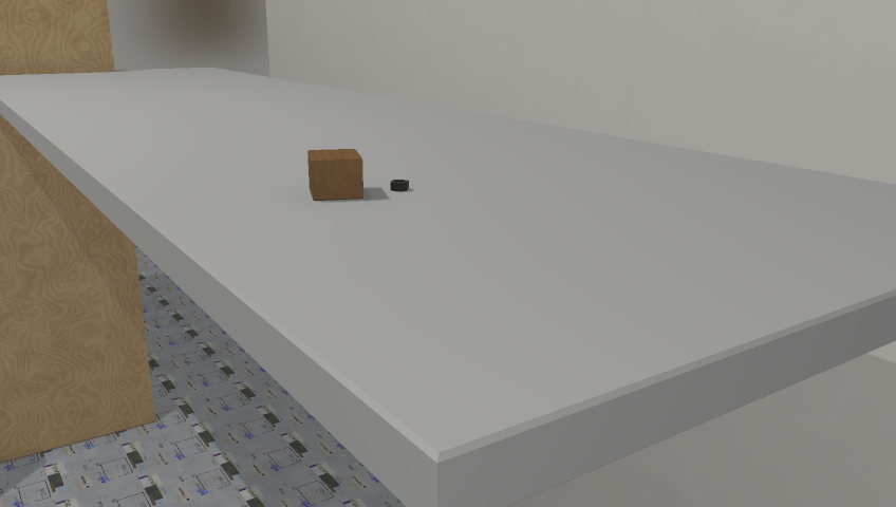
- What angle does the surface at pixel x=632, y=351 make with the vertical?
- 90°
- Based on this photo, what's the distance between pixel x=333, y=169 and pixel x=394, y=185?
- 5.5 centimetres
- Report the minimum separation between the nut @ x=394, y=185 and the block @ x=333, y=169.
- 2.4 centimetres
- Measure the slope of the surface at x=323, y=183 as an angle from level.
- 90°
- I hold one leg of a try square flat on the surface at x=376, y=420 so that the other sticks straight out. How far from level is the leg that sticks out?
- 1°
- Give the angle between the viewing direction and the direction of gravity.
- 73°
